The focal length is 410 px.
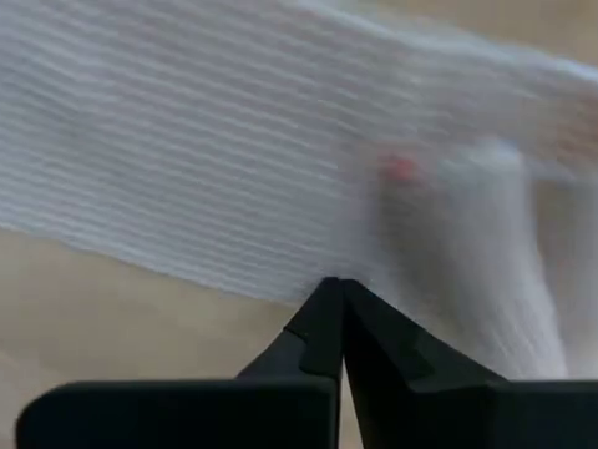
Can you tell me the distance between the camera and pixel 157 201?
0.102 m

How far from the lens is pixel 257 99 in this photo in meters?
0.089

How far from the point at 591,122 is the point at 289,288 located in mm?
82

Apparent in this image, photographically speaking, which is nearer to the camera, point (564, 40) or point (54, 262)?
point (564, 40)

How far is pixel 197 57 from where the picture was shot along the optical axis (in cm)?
8.6

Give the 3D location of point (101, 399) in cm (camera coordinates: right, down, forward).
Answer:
(-1.7, 1.5, 3.5)

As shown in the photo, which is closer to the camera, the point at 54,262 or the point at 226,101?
the point at 226,101

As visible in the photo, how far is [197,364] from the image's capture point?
0.128 meters

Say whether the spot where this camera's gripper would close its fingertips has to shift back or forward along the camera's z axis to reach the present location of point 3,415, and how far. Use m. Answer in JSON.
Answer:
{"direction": "forward", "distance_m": 0.036}

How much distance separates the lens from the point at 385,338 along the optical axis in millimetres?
71

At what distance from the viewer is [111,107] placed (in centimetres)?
9.1

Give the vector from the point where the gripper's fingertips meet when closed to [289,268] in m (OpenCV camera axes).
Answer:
(-0.014, -0.007, 0.001)

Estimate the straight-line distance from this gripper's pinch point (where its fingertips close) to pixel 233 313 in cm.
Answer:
3.2

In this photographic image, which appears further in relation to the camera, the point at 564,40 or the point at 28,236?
the point at 28,236

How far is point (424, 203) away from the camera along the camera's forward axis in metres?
0.096

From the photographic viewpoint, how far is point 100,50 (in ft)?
0.282

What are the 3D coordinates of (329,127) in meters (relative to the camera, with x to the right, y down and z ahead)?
(0.007, -0.022, 0.092)

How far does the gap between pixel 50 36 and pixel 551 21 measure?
0.103 metres

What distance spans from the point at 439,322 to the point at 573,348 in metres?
0.042

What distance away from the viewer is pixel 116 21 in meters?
0.083

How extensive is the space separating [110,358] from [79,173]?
0.206ft

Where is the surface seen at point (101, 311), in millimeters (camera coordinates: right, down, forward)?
(-59, 26, 120)

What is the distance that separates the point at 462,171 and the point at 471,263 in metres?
0.024

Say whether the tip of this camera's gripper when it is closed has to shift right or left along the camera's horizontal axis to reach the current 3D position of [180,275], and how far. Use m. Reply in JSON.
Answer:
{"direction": "left", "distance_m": 0.044}
